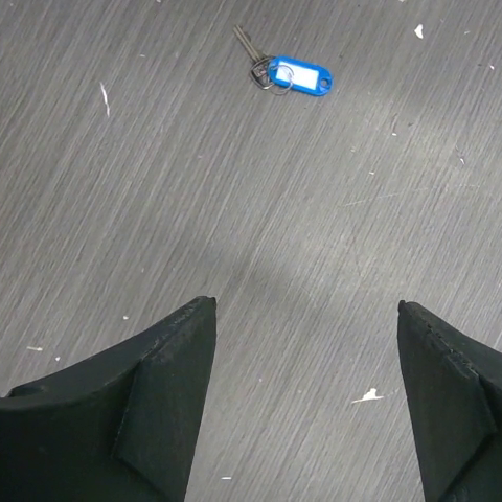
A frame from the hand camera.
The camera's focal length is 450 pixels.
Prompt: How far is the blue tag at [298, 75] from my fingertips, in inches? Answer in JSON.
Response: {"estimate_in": 9}

